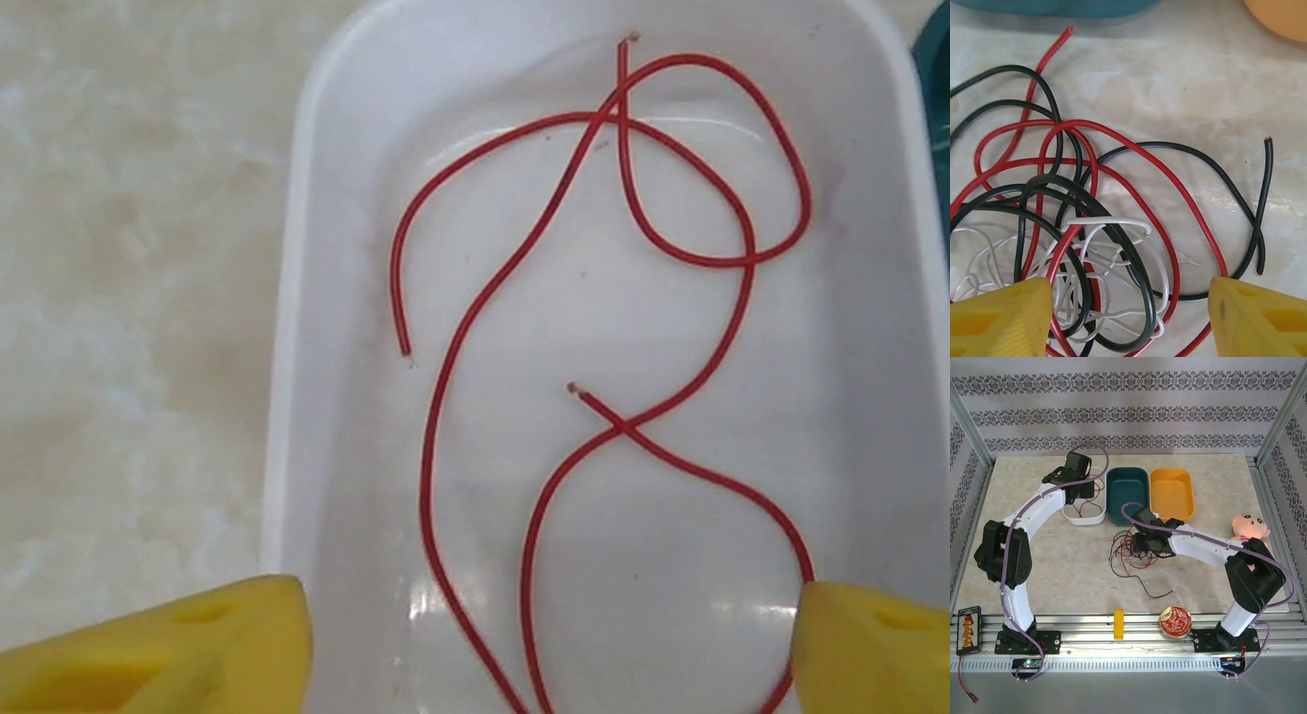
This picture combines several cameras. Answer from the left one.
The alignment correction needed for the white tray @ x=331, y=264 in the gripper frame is 2.4 inches left and 0.0 inches up.
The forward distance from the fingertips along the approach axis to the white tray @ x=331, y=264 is 5.1 inches.
